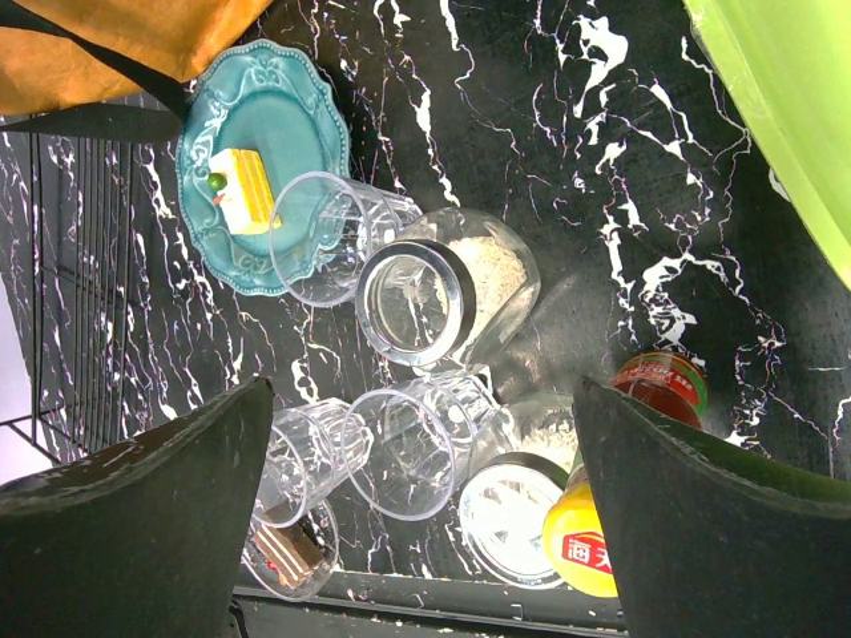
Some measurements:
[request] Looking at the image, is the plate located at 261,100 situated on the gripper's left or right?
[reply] The answer is left.
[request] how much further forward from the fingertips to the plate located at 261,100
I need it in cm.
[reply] 34.4 centimetres more.
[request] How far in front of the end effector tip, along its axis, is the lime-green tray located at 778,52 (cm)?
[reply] About 19.5 centimetres, forward only.
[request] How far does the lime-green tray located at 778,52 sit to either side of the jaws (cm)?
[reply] Looks like 18.1 centimetres to the right.
